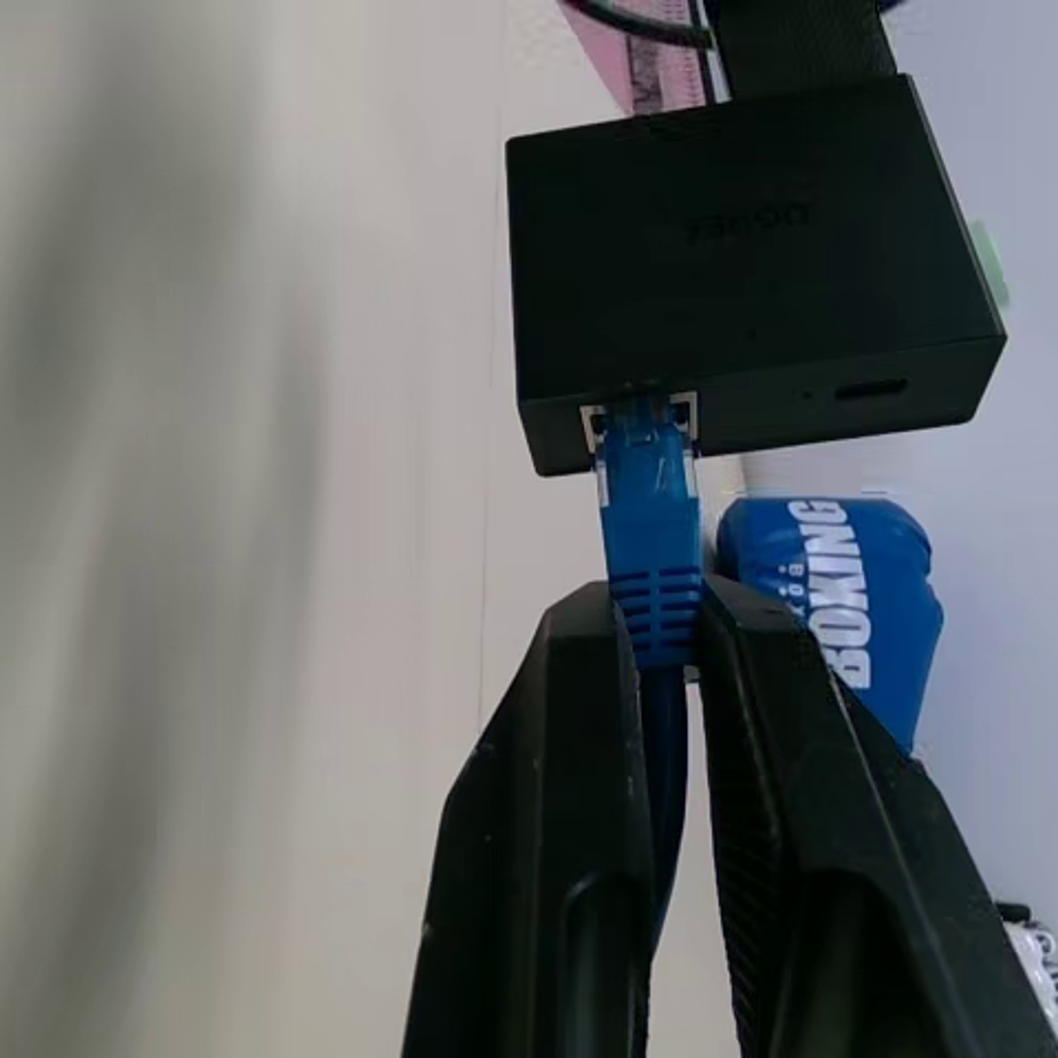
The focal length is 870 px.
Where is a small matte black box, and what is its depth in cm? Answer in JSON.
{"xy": [763, 254], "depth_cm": 10.8}
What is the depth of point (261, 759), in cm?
19.4
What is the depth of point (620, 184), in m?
0.111
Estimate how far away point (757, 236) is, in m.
0.109
